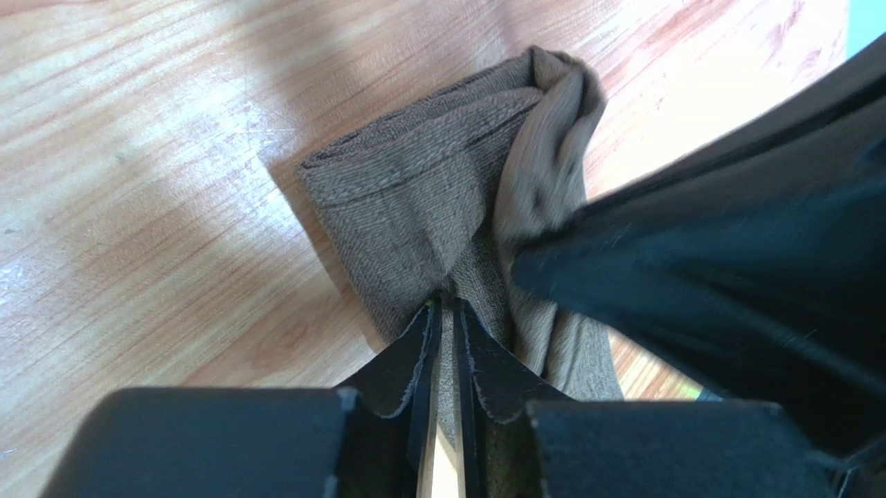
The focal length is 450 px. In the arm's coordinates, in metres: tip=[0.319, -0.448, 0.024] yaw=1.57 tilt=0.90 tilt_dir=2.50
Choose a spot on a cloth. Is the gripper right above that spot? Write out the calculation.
Cloth: pixel (401, 182)
Where the gripper would land: (429, 302)
Offset right in the picture ~ -0.024 m
Offset up in the picture ~ 0.043 m
Picture right, in the arm's axes = (cos(yaw), sin(yaw)) = (cos(1.57), sin(1.57)) = (0.001, 1.000)
Picture up, in the arm's axes = (-sin(yaw), cos(yaw)) = (-1.000, 0.001)
Move = offset right * picture right + offset up * picture up = -0.024 * (0.001, 1.000) + 0.043 * (-1.000, 0.001) = (-0.043, -0.024) m
Goal = tip + move = (0.319, -0.448) + (-0.043, -0.024) = (0.276, -0.472) m
Distance to move = sqrt((-0.043)**2 + (-0.024)**2) = 0.049 m
Lined up (within 0.02 m)? 0.049 >= 0.02, so no
